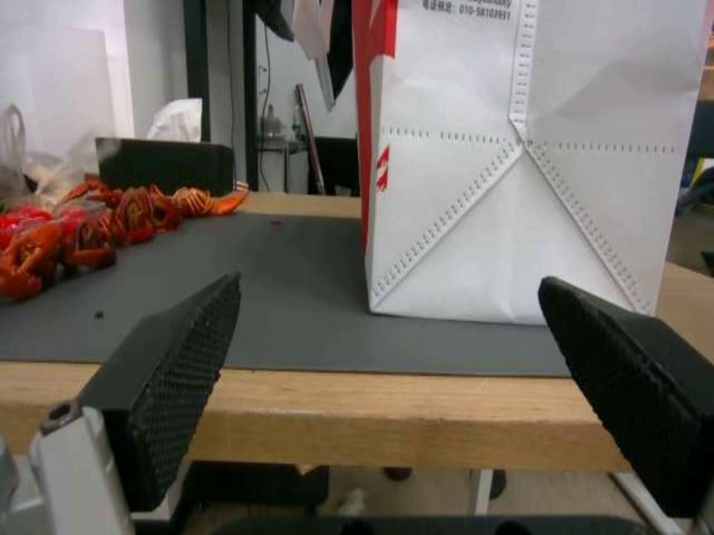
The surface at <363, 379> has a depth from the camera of 19 cm.
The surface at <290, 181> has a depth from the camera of 212 cm.
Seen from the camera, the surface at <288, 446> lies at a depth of 16 cm.
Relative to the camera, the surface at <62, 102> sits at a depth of 73 cm.
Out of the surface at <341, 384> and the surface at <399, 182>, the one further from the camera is the surface at <399, 182>.
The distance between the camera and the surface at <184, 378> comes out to 8 cm.
